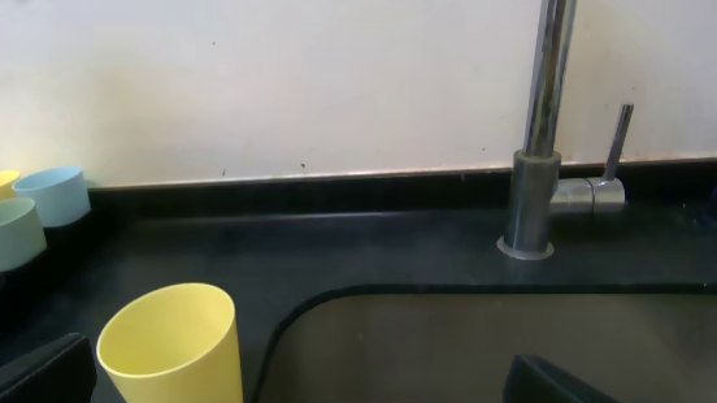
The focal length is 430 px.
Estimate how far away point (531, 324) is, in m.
0.332
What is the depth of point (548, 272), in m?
0.357
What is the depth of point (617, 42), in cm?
41.6
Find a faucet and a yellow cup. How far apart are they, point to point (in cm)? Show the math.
Faucet: pixel (542, 195), depth ≈ 36.6 cm
Yellow cup: pixel (166, 345), depth ≈ 26.8 cm
Difference across the image ≈ 31.0 cm
Depth difference = 36.6 - 26.8 = 9.8 cm
Distance = √(difference across the image² + depth difference²) = √(31.0² + 9.8²) = 32.5 cm
